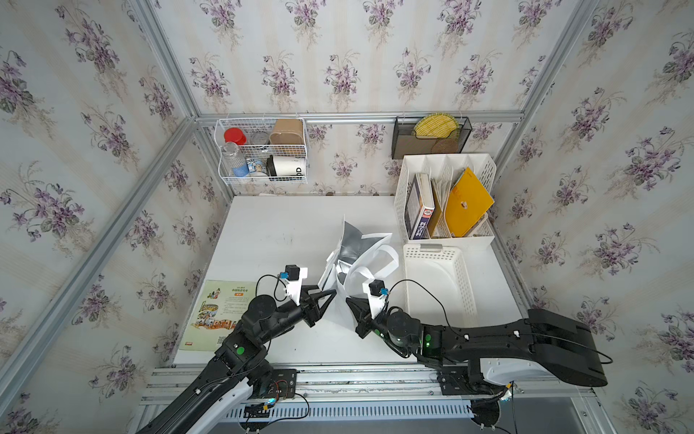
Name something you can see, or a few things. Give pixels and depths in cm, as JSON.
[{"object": "purple white book", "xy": [418, 213], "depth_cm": 89.0}, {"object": "clear plastic bottle", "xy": [234, 163], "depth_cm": 92.8}, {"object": "white black cylinder can", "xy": [283, 165], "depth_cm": 95.1}, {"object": "beige papers in organizer", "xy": [442, 188], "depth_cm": 93.0}, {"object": "white plastic file organizer", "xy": [441, 200], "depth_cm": 89.4}, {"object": "yellow folder", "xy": [468, 201], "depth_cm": 98.8}]
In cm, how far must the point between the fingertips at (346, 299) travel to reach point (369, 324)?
10.4
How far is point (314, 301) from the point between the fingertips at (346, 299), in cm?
13.2
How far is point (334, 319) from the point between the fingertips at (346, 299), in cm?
15.4
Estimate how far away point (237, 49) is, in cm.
81.7
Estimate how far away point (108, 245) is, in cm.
59.0
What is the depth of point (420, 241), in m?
0.962
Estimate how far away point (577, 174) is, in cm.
80.2
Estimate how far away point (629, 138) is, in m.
0.661
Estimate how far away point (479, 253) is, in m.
1.062
